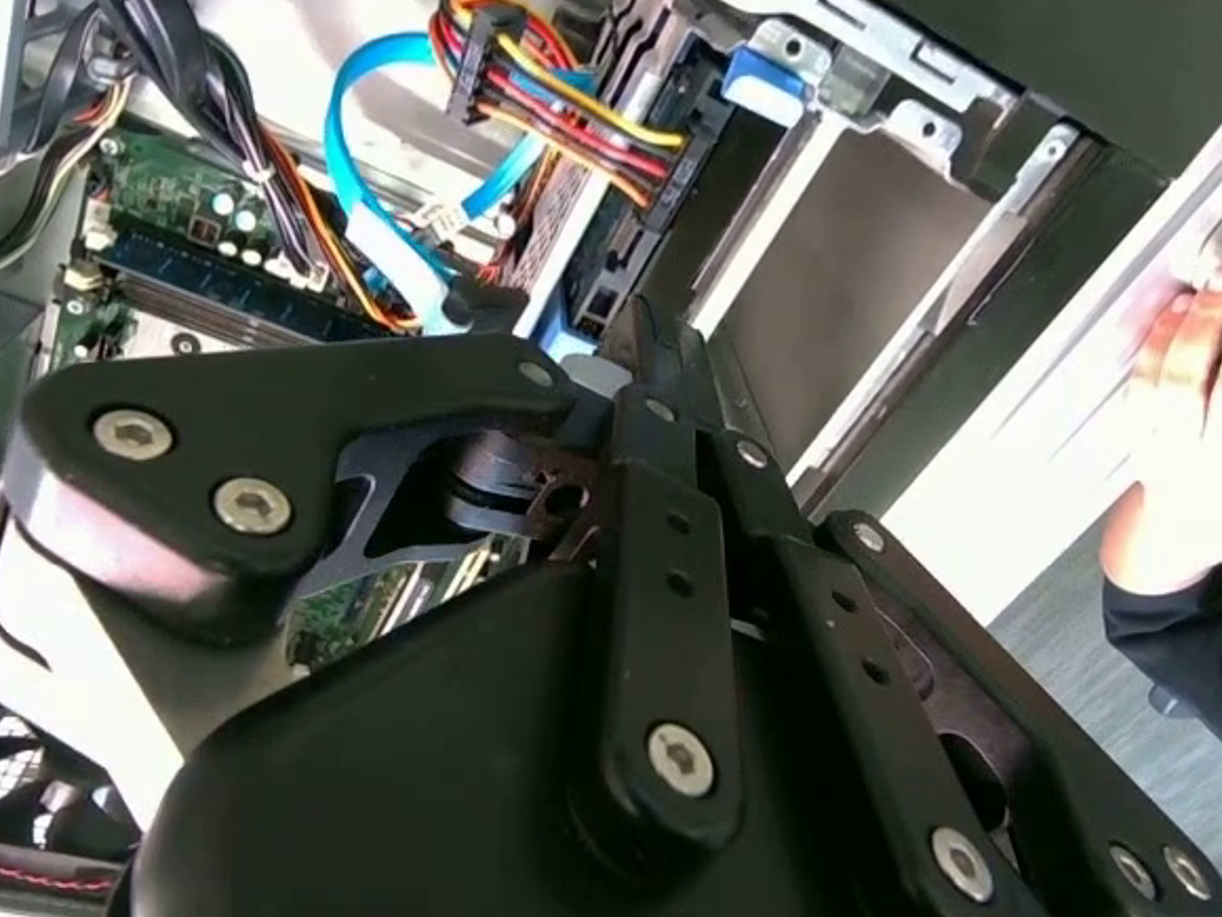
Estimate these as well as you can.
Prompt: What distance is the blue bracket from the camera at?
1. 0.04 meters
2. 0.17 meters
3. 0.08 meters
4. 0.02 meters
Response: 2.

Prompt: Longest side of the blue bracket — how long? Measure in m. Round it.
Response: 0.02 meters

